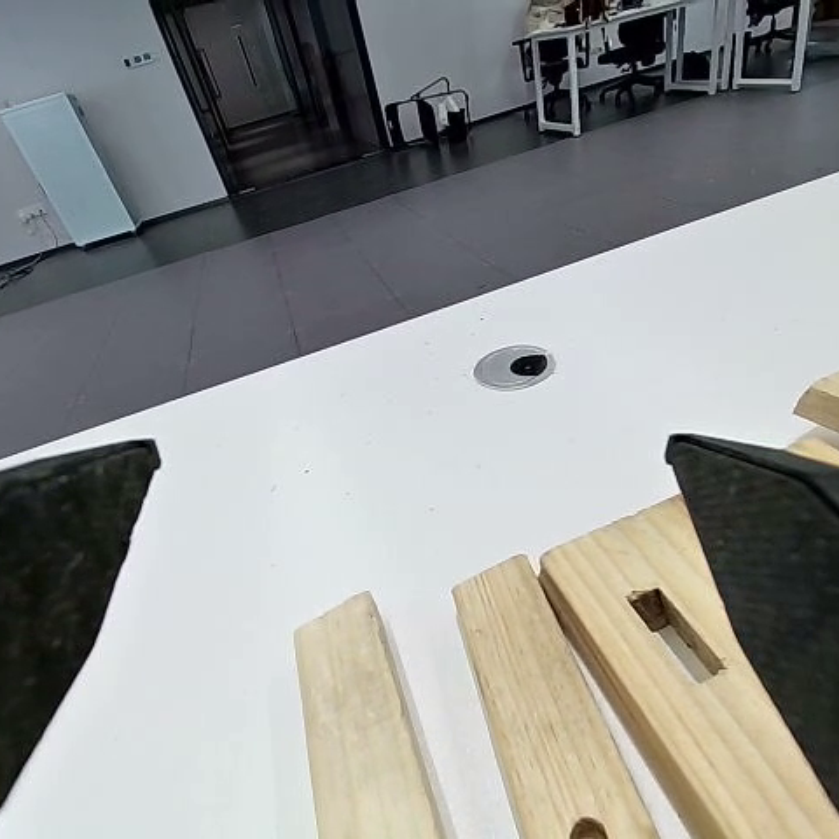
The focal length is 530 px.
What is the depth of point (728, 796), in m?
0.151
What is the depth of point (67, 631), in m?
0.073
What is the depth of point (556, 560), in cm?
23.4
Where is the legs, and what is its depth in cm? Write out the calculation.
Pixel: (364, 719)
Opposite edges: (306, 742), (411, 714)
Apparent size = √((411 - 306)² + (742 - 714)²) = 109 px
Actual size ≈ 4.2 cm
Depth = focal length × actual size / apparent size = 530 × 4.2 / 109 = 20.4 cm
